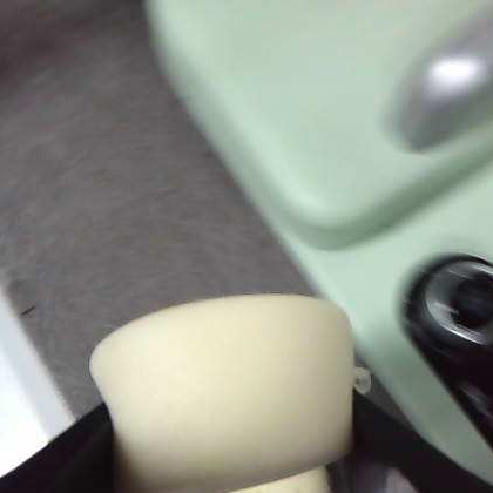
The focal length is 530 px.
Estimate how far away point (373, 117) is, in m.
0.216
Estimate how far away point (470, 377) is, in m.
0.222
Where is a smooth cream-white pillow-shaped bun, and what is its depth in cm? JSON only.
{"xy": [225, 390], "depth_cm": 9.5}
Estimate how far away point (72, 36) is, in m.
0.348
